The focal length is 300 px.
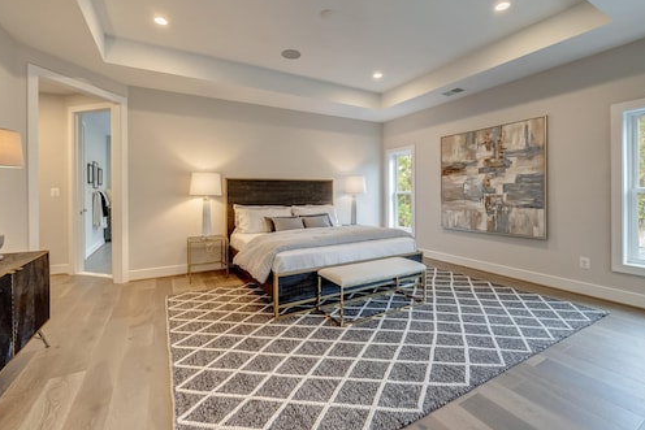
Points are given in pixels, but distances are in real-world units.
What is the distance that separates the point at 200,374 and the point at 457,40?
398 cm

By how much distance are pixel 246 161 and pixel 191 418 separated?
3.65m

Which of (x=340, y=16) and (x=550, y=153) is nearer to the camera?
(x=340, y=16)

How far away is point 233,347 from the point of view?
7.63 ft

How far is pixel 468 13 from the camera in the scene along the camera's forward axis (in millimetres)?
2738

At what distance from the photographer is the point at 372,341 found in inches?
95.5

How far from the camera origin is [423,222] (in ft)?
17.3

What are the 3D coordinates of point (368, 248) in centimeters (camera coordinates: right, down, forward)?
(50, 35, 331)

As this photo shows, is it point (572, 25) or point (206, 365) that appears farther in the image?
point (572, 25)

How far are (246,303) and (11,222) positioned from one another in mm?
2170

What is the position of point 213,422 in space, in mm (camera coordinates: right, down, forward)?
(-552, 1045, 1585)

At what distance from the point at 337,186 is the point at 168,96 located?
306cm

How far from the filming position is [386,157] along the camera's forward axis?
5.97m

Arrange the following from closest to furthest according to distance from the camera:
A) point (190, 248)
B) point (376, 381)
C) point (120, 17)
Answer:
point (376, 381) → point (120, 17) → point (190, 248)

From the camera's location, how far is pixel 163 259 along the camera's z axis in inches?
166

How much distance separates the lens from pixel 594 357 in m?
2.17

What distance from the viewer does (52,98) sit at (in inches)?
160

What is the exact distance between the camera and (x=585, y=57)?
3.19m

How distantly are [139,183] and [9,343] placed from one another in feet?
8.41

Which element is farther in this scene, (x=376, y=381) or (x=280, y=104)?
(x=280, y=104)

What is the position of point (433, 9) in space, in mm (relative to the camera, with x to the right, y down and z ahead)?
(1027, -1913, 2668)

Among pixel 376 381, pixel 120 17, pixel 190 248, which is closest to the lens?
pixel 376 381

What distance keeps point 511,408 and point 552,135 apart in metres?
3.22
